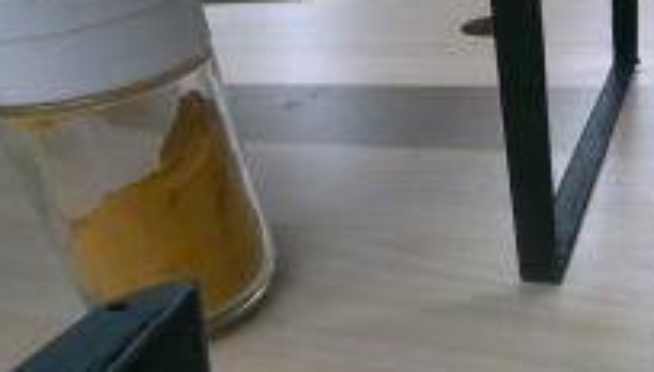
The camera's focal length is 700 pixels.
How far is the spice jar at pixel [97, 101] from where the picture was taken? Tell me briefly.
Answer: About 8.5 in.
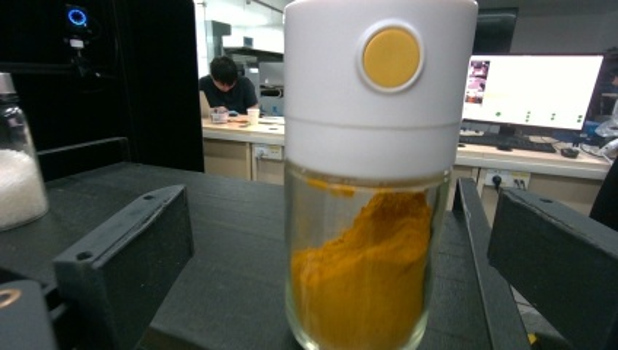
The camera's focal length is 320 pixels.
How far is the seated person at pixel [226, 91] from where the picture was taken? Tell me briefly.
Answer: About 89.4 in.
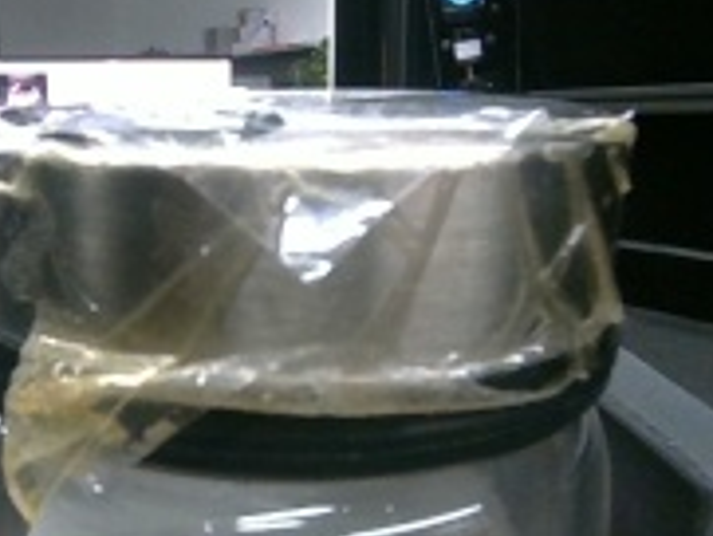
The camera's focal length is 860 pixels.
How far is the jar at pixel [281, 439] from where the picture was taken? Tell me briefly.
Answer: About 2.3 in.
